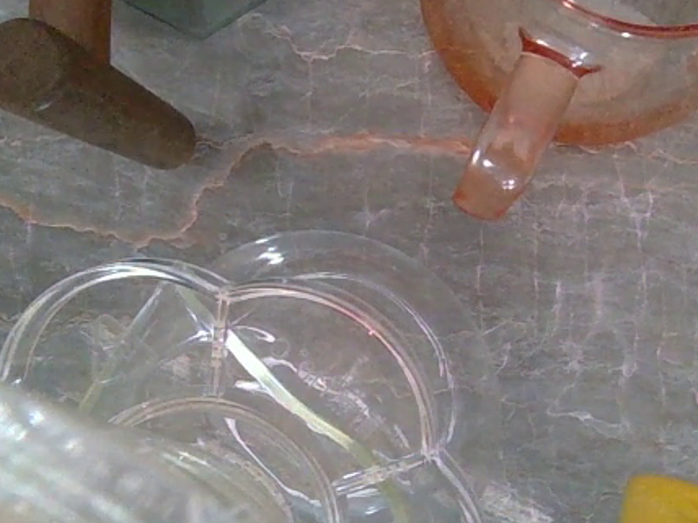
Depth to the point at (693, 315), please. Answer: 7.9 inches
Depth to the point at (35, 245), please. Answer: 9.4 inches
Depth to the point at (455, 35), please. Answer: 7.7 inches
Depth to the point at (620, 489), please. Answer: 8.3 inches
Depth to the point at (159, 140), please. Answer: 7.2 inches
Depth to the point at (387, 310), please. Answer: 8.6 inches
